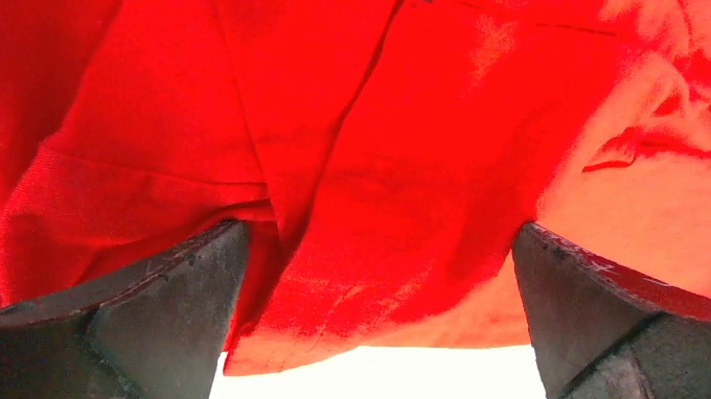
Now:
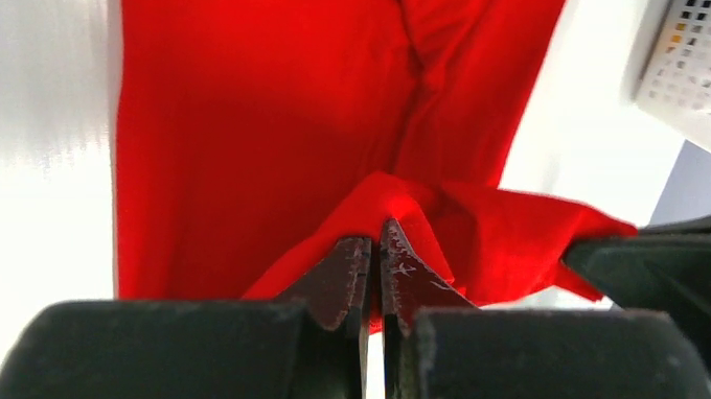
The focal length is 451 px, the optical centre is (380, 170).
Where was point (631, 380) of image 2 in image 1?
on the gripper
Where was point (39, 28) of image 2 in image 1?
out of view
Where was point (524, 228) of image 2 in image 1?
out of view
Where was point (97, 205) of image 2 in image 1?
out of view
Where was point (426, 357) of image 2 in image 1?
on the gripper
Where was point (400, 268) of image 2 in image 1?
on the gripper
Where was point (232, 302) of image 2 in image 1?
on the gripper
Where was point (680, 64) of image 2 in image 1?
out of view
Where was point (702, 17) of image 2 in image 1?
out of view
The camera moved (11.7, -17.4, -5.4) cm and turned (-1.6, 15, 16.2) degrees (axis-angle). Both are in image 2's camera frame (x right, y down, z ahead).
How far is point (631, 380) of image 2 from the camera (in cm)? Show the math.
In image 1: it moves with the camera, so can't triangulate
Estimated depth ≈ 3.1 cm
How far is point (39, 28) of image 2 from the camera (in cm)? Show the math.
In image 1: out of view, so can't triangulate
Estimated depth ≈ 13.5 cm
